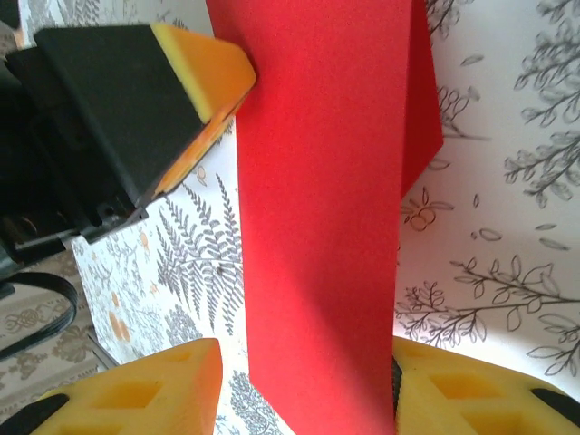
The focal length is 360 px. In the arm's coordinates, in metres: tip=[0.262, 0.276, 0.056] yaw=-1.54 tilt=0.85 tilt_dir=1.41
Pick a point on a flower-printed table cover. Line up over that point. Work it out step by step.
Flower-printed table cover: pixel (488, 290)
Where the gripper would land: (346, 321)
Offset right in the picture ~ 0.029 m
Offset up in the picture ~ 0.012 m
Picture right, in the arm's axes = (cos(yaw), sin(yaw)) = (cos(-1.54), sin(-1.54)) = (0.031, -1.000)
Picture up, in the arm's axes = (-sin(yaw), cos(yaw)) = (1.000, 0.031)
Move = offset right * picture right + offset up * picture up = 0.029 * (0.031, -1.000) + 0.012 * (1.000, 0.031) = (0.013, -0.029) m
New position = tip + move = (0.262, 0.276) + (0.013, -0.029) = (0.275, 0.247) m
Length of the move = sqrt(0.013**2 + (-0.029)**2) = 0.032 m
Lined up to begin with (within 0.02 m)? 0.032 >= 0.02, so no
